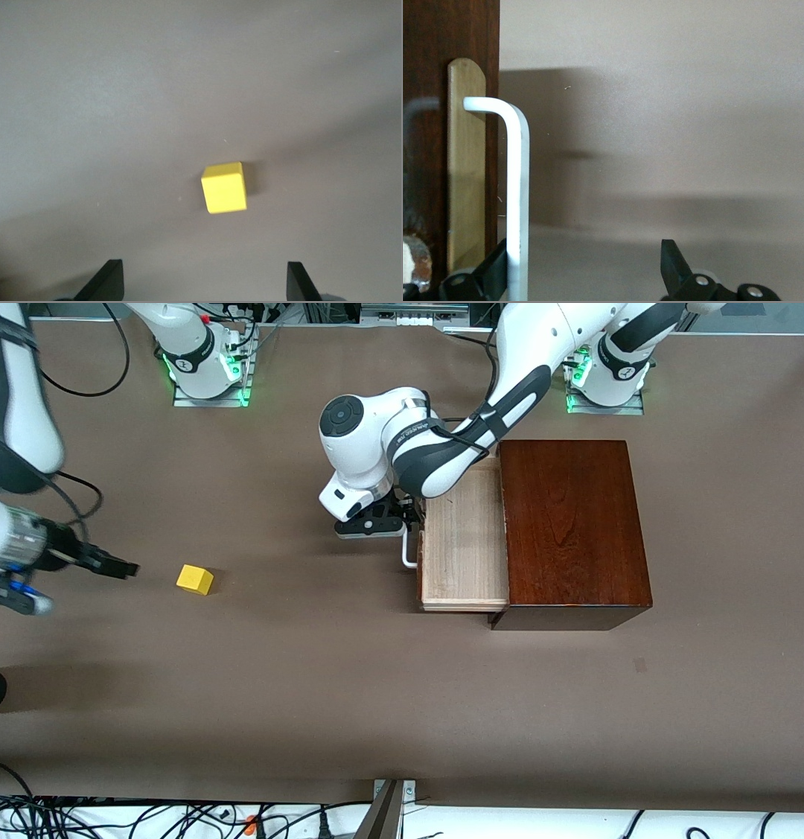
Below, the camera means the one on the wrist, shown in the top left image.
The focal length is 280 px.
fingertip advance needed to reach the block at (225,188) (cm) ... 18.4
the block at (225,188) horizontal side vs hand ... right
